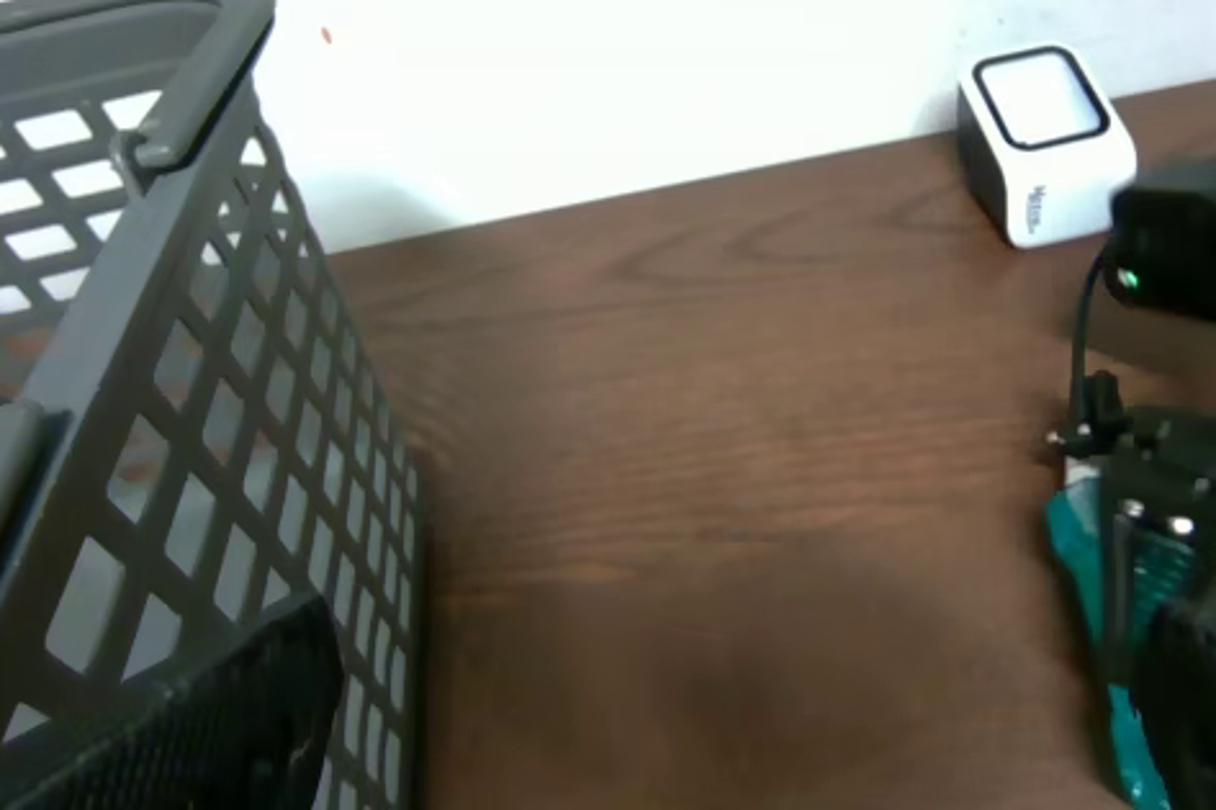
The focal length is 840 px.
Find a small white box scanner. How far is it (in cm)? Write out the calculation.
Position in the image: (1045, 145)
Endpoints: (1022, 52), (1069, 239)
Size in pixels = √((1069 − 1022)² + (239 − 52)²) = 193 px
Physical size ≈ 13.3 cm
Distance = focal length × physical size ÷ size in pixels = 840 × 13.3 ÷ 193 = 57.9 cm
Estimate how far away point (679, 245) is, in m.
0.617
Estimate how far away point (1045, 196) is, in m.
0.533
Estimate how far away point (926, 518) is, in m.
0.424
